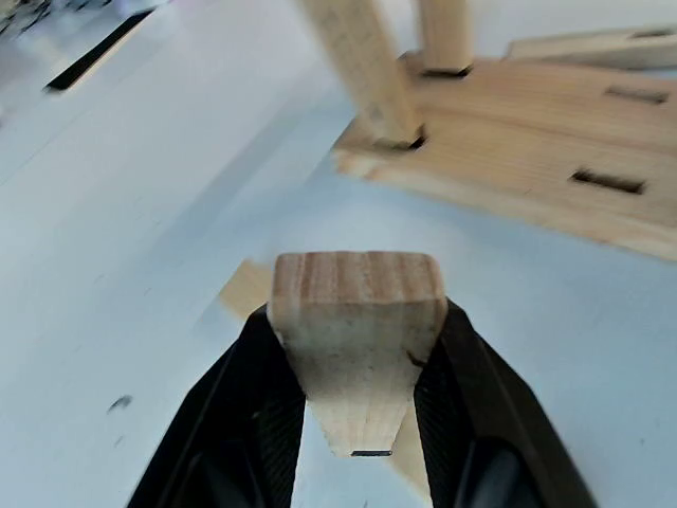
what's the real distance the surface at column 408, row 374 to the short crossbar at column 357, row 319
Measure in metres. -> 0.023
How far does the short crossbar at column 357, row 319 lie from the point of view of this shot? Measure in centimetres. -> 6.2
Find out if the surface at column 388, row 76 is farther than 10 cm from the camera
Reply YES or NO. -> YES
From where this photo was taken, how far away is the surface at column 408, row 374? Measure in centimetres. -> 7.5
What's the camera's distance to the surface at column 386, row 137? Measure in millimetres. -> 227
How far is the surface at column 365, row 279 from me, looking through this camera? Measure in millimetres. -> 62
